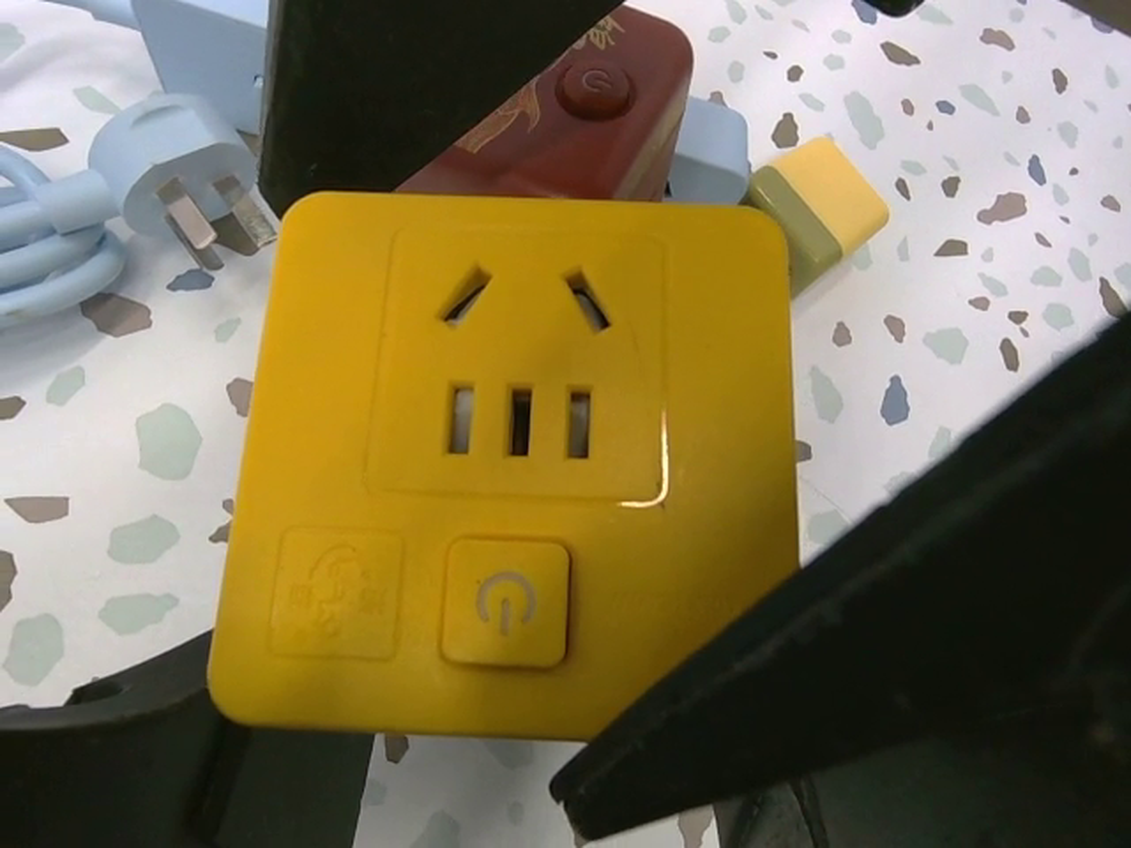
Question: Which piece, right or left, would the pale-blue three-pin plug land in if the picture were sliced top to bottom at a point between the pale-blue three-pin plug and the yellow socket cube at (513, 460)?
Answer: left

Question: Cutting away the image from the top down, is the pale-blue block at (711, 151) gone before the yellow socket cube at (513, 460)?
Answer: yes

Question: Moving the yellow socket cube at (513, 460) and the pale-blue three-pin plug only sideways so that one eclipses the other as seen from the camera, which does the eclipsing, the yellow socket cube at (513, 460) or the pale-blue three-pin plug?
Answer: the yellow socket cube

Question: If this photo is mirrored horizontally, which side of the pale-blue block at (711, 151) will the pale-blue three-pin plug be on, right or left?
Answer: right

Question: In the camera's view, which way would the yellow socket cube at (513, 460) need to slide to line up with the pale-blue block at (711, 151): left or right?
Answer: right

Question: Scanning the photo from top to bottom, which of the red-brown socket block at (575, 98) or the yellow socket cube at (513, 460) would you reach first?
Answer: the red-brown socket block

